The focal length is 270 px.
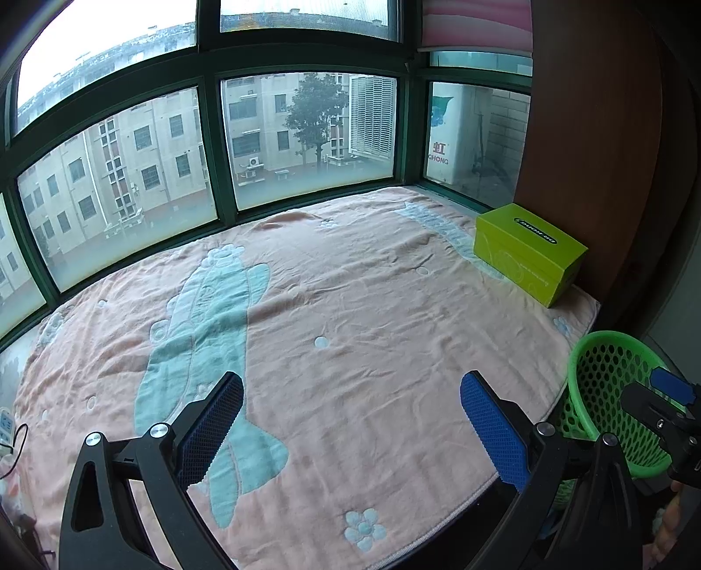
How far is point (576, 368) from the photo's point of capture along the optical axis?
25.8 cm

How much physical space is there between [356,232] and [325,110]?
1.310 feet

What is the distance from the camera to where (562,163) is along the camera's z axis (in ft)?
1.188

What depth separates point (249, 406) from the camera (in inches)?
10.99

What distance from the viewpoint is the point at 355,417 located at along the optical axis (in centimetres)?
27.0

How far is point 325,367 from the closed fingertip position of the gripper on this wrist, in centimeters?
20.0

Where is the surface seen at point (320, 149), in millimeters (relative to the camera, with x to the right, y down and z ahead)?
(-84, -437, 706)

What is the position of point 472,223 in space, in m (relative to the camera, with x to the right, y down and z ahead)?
(0.323, -0.195, 0.634)

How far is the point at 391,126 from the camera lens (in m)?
0.772

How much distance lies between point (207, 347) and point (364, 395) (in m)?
0.229

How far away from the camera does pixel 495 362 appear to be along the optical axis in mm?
312

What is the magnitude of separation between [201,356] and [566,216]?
0.705m

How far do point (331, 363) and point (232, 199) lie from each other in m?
0.531

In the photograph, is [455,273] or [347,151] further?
[347,151]

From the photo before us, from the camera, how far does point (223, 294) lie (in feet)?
1.427

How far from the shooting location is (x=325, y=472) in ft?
0.729

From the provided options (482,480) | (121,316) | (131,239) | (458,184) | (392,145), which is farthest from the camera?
(458,184)

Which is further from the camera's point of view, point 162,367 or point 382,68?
point 382,68

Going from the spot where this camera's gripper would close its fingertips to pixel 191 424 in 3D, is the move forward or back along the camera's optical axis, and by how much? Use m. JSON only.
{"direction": "back", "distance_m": 0.062}

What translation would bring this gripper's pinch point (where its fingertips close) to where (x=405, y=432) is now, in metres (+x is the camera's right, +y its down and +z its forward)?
(0.059, 0.105, 0.123)

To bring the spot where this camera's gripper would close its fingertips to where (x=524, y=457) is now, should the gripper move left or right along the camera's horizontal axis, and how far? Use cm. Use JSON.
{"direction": "right", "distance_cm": 5.1}

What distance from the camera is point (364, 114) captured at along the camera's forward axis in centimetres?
69.9

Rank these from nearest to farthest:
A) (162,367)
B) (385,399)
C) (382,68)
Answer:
(385,399) → (162,367) → (382,68)

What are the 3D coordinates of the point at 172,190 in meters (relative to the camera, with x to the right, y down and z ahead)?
(-0.449, -0.273, 0.536)

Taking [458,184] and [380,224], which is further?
[458,184]

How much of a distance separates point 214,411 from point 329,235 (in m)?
0.531

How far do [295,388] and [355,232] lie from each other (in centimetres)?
39.3
